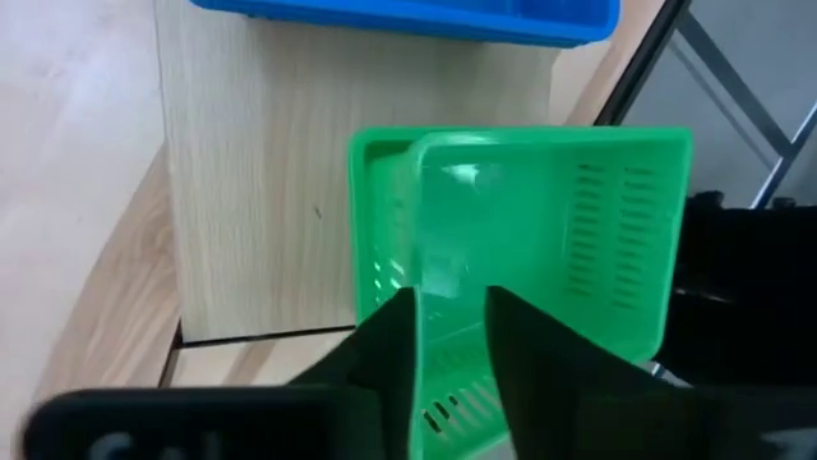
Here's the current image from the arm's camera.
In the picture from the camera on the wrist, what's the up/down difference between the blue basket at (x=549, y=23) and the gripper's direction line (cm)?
up: 7.6 cm
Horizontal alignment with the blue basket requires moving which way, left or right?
right
